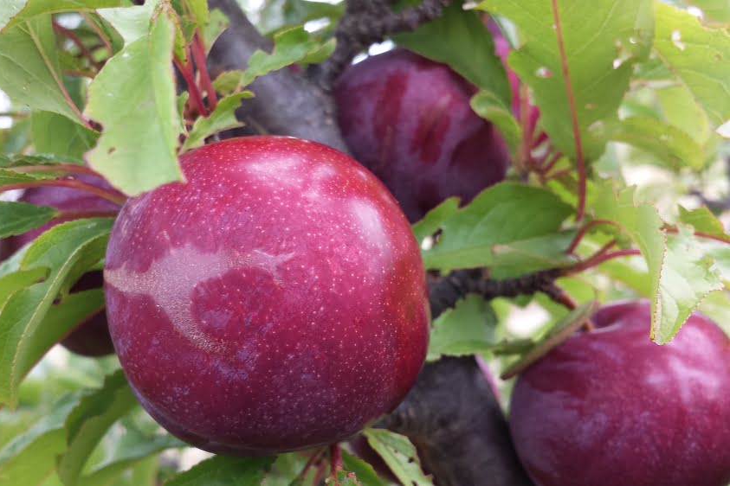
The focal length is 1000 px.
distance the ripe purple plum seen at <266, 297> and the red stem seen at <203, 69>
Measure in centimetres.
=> 6.6 centimetres
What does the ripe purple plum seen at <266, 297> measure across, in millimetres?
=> 59 millimetres
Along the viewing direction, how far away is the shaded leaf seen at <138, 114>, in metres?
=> 0.152 metres
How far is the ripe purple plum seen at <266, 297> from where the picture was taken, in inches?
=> 6.7 inches
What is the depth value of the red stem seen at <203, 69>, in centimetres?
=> 21.5 centimetres
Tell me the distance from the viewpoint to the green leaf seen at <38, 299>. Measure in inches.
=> 7.7 inches
